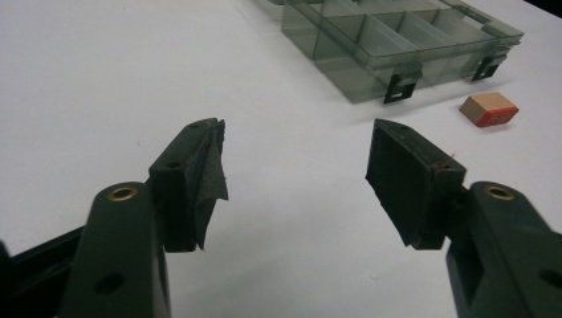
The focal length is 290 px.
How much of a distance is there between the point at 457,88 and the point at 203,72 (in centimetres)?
23.3

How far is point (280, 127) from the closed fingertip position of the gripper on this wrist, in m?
0.090

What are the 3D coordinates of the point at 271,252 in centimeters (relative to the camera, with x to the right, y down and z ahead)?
(-0.5, 4.4, 13.7)

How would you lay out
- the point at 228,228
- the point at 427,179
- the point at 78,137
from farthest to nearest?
the point at 78,137 > the point at 228,228 > the point at 427,179

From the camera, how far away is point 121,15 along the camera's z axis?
26.4 cm

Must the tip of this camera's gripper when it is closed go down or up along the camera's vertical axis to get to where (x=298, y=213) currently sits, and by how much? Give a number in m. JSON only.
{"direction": "down", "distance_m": 0.034}

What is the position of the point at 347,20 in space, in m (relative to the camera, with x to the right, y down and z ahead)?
(0.056, -0.117, 0.241)

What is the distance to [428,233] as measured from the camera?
0.269 ft

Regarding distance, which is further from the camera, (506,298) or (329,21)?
(329,21)

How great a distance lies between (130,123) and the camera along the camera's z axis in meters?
0.177

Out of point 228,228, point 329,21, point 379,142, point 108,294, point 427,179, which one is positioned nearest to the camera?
point 108,294

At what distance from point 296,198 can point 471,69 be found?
23.2 centimetres

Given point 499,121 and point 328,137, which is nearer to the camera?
point 328,137

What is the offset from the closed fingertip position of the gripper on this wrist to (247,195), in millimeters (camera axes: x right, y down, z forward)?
(-23, 24, 49)

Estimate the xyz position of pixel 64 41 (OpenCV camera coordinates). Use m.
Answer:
(-0.169, -0.092, 0.222)

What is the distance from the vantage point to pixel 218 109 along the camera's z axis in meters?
0.199

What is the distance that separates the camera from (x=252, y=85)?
223mm

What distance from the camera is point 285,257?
137 mm

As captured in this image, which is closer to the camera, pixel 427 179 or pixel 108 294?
pixel 108 294

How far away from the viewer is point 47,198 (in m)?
0.137

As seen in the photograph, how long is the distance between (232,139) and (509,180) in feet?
0.624

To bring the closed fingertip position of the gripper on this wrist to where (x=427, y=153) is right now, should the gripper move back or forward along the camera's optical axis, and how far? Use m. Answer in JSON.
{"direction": "back", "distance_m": 0.024}

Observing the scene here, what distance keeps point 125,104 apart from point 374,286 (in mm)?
183

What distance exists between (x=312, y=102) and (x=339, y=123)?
0.028 metres

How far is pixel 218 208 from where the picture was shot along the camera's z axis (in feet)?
0.487

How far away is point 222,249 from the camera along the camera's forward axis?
135 mm

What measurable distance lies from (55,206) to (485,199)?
0.170 meters
